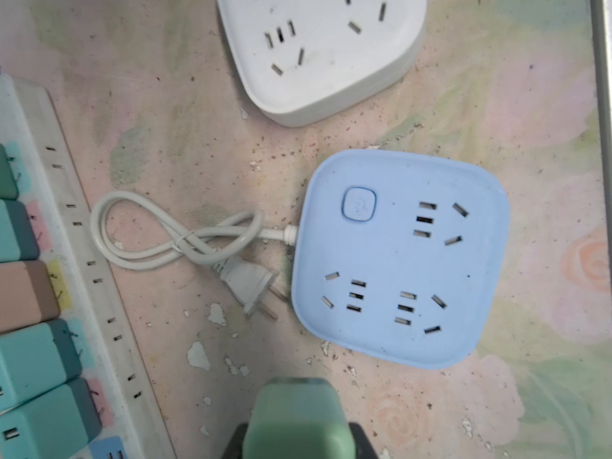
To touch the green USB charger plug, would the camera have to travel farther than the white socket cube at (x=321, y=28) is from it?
no
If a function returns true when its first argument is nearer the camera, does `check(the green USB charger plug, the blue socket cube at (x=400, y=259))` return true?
yes
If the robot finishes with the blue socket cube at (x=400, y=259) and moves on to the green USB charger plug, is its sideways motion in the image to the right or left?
left
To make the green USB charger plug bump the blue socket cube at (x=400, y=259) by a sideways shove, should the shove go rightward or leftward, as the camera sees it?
rightward
